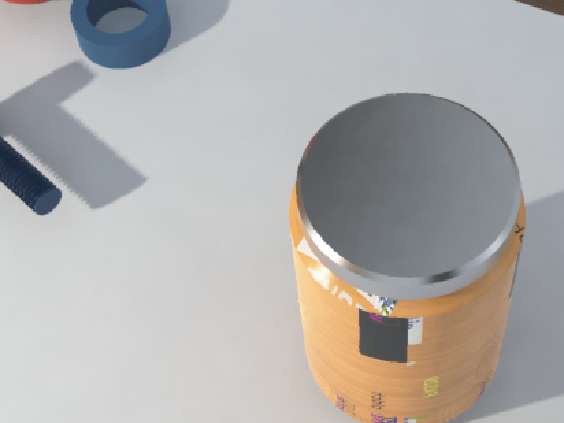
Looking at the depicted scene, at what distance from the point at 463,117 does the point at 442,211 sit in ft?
0.13

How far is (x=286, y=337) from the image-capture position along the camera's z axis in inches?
22.09

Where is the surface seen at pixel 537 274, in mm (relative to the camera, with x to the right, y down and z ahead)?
(117, 29, 568)

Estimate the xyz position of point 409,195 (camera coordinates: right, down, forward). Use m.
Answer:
(0.044, -0.006, 0.434)

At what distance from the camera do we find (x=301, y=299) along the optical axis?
486 mm

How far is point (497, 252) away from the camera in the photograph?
426 millimetres

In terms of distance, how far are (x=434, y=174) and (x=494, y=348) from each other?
0.322 feet

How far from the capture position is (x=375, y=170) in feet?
1.44

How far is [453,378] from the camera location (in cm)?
49.0

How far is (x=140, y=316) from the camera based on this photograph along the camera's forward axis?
1.875 feet

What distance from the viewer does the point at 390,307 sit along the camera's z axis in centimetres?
43.3

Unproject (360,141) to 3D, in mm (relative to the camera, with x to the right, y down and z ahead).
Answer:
(28, -25, 447)

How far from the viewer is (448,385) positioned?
0.49 m

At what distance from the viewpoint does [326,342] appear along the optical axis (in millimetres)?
485
